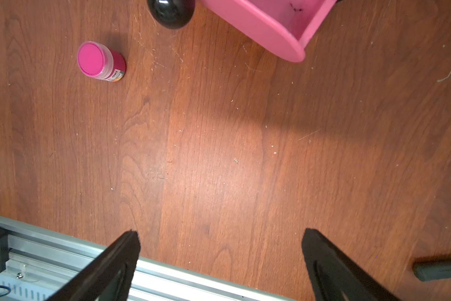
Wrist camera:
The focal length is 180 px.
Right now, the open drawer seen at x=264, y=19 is 0.110 m from the gripper tips.
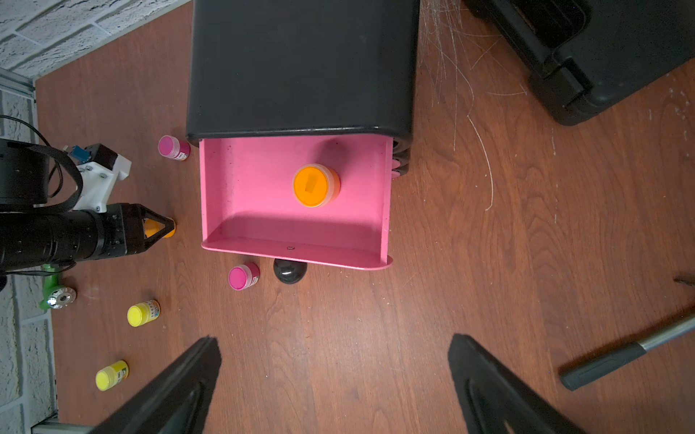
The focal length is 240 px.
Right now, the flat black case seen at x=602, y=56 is 0.330 m from the gripper tips.
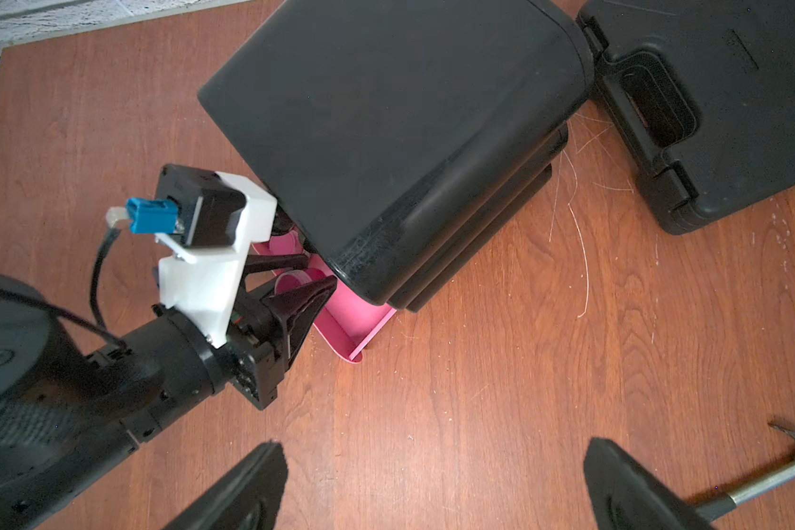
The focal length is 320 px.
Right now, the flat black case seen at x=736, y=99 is 0.369 m from the gripper tips.
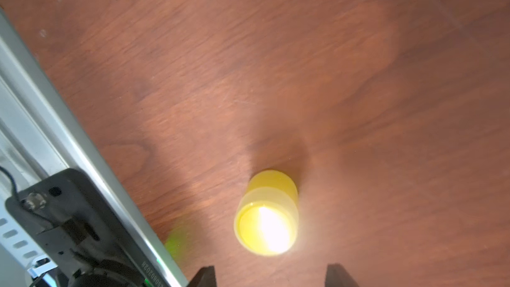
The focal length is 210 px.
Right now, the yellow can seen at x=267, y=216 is 0.022 m from the gripper tips.
